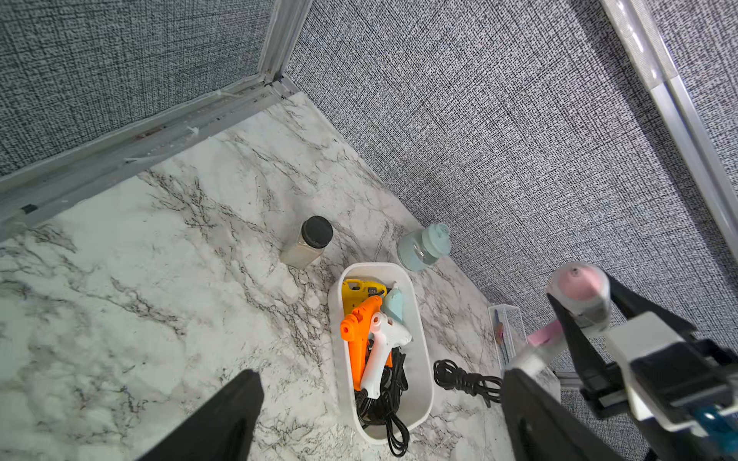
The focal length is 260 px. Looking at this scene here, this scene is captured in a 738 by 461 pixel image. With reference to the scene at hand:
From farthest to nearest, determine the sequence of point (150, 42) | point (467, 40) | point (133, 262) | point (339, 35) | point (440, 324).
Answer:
1. point (440, 324)
2. point (339, 35)
3. point (467, 40)
4. point (150, 42)
5. point (133, 262)

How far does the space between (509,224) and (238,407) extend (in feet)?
2.131

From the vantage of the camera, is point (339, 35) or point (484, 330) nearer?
point (339, 35)

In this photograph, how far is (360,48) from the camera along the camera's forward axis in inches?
20.24

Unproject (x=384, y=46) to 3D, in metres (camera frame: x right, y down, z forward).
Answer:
(0.015, -0.341, 0.497)

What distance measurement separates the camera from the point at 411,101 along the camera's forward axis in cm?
54.0

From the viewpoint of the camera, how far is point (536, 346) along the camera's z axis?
27.1cm

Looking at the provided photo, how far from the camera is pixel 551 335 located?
0.264 meters

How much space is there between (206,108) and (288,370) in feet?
1.491

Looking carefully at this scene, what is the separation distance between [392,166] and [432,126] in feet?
0.434

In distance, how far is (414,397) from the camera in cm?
44.5

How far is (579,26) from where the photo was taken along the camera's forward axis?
387mm

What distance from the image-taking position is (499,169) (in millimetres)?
558

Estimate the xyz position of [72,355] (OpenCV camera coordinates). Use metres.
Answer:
(-0.311, 0.114, 0.262)

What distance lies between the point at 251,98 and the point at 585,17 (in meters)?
0.585

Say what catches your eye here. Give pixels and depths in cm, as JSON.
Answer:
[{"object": "storage box", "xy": [423, 359], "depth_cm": 46.0}, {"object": "black lid", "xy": [311, 239], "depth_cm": 35.4}, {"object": "light blue cap", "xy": [438, 240], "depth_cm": 52.3}]

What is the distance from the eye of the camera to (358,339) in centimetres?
37.0

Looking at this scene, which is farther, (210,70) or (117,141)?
(210,70)
